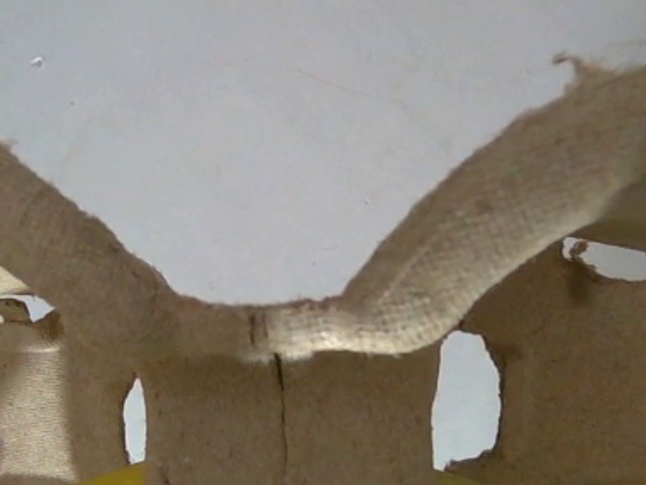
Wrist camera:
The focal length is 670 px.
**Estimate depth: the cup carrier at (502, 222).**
Approx. 6 centimetres.

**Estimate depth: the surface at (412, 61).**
Approx. 31 centimetres.

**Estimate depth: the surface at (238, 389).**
Approx. 6 centimetres.

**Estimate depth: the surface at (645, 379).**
Approx. 9 centimetres.

